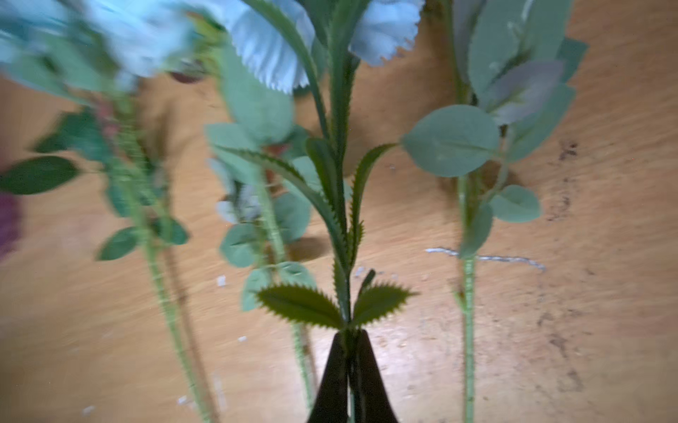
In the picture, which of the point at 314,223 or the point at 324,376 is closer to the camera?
the point at 324,376

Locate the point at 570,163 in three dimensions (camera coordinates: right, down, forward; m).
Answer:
(0.122, -0.023, 0.127)

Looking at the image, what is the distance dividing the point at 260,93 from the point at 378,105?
0.069 meters

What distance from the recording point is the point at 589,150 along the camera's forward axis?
125 millimetres

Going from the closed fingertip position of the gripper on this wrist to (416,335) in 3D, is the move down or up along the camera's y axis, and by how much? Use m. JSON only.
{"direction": "down", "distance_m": 0.025}

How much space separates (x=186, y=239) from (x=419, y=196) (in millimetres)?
178

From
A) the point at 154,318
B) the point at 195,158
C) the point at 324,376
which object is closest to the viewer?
the point at 324,376

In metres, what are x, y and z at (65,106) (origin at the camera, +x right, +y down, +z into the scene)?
(-0.241, -0.083, 0.205)

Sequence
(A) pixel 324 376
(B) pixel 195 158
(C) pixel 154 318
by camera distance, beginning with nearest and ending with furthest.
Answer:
1. (A) pixel 324 376
2. (B) pixel 195 158
3. (C) pixel 154 318

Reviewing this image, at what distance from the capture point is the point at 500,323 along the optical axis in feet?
0.463

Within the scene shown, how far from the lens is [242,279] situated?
179mm

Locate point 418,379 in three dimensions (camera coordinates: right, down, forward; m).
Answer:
(0.049, 0.103, 0.155)

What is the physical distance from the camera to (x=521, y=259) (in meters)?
0.136

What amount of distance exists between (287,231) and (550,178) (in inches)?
6.23

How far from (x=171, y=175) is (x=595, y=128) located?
0.274m

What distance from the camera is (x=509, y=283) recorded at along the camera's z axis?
138 mm

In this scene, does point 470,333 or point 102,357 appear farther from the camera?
point 102,357

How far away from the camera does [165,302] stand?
7.40 inches

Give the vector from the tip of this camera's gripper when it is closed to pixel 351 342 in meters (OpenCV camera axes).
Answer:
(0.002, -0.007, -0.011)

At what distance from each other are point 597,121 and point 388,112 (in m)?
0.108

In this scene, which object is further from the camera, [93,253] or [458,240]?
[93,253]

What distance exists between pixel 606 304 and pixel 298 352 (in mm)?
186

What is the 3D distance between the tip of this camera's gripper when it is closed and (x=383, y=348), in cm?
7.7

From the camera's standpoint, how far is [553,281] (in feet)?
0.437

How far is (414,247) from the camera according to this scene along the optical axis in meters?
0.149

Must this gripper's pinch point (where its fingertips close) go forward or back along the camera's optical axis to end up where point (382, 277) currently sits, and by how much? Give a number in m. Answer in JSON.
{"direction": "forward", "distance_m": 0.059}

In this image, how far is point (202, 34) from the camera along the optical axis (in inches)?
4.53
